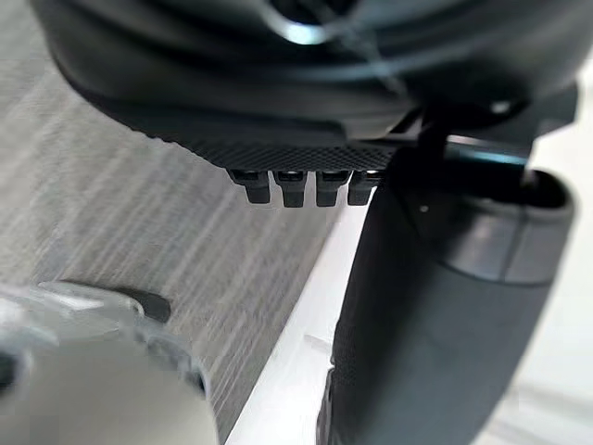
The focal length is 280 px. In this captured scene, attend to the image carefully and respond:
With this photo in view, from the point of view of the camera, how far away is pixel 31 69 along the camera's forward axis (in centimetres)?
47.6

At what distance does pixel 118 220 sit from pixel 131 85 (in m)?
0.58

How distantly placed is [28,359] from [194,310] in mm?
426

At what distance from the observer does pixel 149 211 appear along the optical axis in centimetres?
54.5

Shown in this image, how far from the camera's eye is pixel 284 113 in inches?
1.96

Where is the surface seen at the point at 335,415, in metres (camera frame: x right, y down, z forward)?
(0.006, 0.044, 0.067)

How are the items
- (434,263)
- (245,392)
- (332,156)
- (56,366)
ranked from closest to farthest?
(434,263) → (332,156) → (56,366) → (245,392)

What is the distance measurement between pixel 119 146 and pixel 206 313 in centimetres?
36.7

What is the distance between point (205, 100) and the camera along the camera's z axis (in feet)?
0.16

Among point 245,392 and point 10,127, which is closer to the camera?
point 10,127

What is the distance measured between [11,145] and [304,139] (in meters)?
0.66

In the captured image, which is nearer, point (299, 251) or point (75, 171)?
point (75, 171)

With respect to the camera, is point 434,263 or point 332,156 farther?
point 332,156

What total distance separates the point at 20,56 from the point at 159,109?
27.73 inches

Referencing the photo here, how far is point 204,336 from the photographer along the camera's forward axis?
0.57 metres

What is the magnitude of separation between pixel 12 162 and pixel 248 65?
65.0cm

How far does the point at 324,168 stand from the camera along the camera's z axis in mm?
81

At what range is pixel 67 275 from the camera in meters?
0.48

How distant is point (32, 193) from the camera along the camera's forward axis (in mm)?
467

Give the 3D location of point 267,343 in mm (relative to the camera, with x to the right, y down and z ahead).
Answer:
(-98, 247, 639)

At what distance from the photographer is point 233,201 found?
0.62 meters

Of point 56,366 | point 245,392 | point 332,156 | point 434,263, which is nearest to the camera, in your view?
point 434,263

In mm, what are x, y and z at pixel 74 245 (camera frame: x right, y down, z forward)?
(-417, 16, 489)
